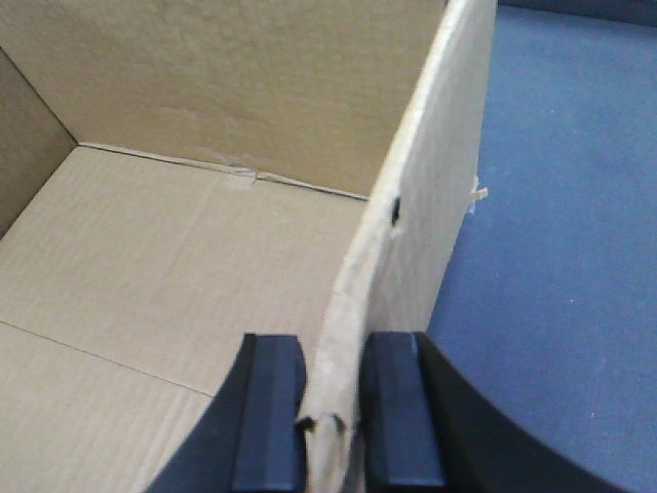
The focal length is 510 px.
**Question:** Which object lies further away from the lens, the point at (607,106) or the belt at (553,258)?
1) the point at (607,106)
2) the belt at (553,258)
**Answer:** 1

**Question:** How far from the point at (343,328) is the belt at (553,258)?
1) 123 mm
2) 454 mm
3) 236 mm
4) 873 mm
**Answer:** 2

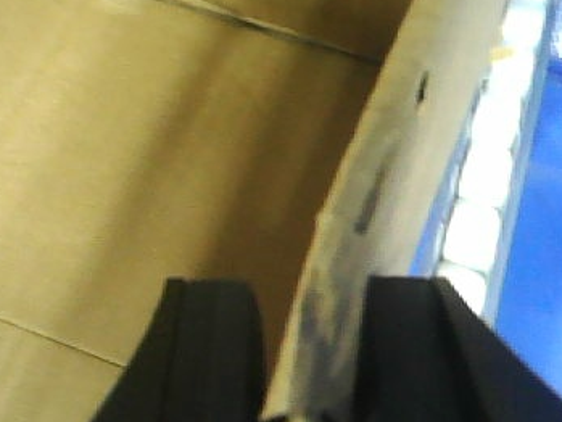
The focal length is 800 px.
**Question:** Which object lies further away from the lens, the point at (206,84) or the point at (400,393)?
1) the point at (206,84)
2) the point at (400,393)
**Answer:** 1

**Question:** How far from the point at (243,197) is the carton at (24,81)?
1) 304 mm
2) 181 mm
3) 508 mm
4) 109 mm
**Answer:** 4

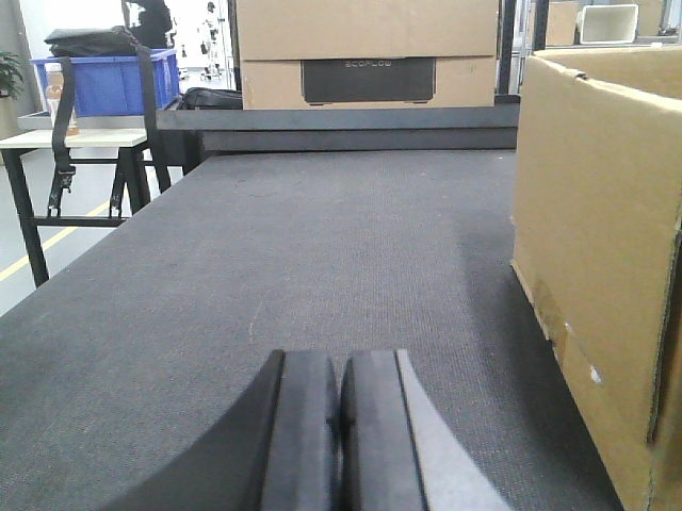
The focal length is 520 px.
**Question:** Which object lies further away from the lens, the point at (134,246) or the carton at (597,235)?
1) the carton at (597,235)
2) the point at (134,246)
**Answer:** 2

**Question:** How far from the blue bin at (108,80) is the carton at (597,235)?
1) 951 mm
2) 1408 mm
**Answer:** 2

